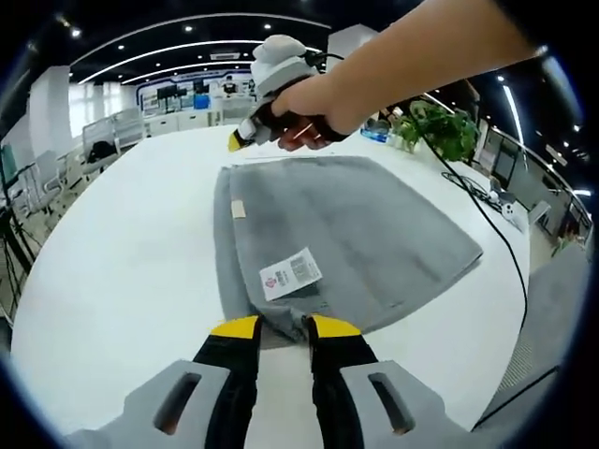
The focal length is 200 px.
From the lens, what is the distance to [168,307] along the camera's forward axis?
0.133 meters

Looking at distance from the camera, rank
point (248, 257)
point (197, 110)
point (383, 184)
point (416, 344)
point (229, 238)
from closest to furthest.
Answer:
point (416, 344), point (248, 257), point (229, 238), point (383, 184), point (197, 110)

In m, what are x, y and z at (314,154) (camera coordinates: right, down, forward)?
(0.057, -0.195, 0.498)

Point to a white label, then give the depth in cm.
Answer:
(290, 273), 16.7 cm

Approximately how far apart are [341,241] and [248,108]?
263.8 cm

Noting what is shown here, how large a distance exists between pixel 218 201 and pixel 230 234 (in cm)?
7.9

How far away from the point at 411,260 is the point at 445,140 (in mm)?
684

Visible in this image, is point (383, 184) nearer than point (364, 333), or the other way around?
point (364, 333)

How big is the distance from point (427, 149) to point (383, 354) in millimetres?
976

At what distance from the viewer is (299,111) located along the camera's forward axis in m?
0.175

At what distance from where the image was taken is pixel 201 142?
569 millimetres

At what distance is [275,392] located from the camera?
9.5 centimetres

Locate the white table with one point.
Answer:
[112,282]

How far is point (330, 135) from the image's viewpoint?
18.8 cm

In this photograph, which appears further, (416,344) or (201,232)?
(201,232)

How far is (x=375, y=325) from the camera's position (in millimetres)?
139

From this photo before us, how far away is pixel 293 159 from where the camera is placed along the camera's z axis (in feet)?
1.429

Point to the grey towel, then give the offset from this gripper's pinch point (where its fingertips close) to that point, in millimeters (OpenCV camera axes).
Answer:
(357,234), offset (81, -43, 110)

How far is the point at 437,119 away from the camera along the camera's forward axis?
0.535m

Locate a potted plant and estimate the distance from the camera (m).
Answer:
(440, 131), 0.552 m

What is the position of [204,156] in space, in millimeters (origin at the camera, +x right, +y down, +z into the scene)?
(-218, -178, 436)

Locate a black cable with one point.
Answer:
(491,224)
